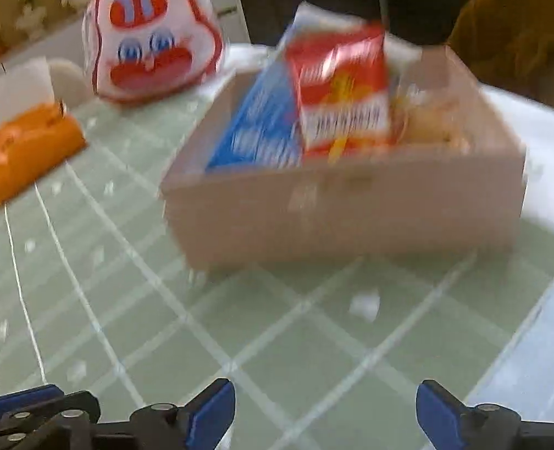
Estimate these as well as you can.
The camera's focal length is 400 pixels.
Prompt: Let me know the depth of the spot at pixel column 14, row 381.
A. 225 mm B. 426 mm
Response: A.

Prompt: Let me know the depth of the spot at pixel column 341, row 349.
A. 271 mm B. 191 mm C. 383 mm D. 543 mm
Response: B.

Prompt: Let me know the depth of the spot at pixel column 199, row 387.
A. 92 mm B. 193 mm C. 43 mm
Response: B.

Prompt: Let me know the depth of the spot at pixel column 514, row 146.
A. 90 mm B. 43 mm C. 383 mm D. 185 mm
Response: D.

Prompt: Let me know the depth of the spot at pixel column 169, row 427.
A. 47 mm B. 80 mm
Response: B.

Prompt: Let me know the depth of the spot at pixel column 203, row 79.
A. 336 mm B. 580 mm
Response: B.

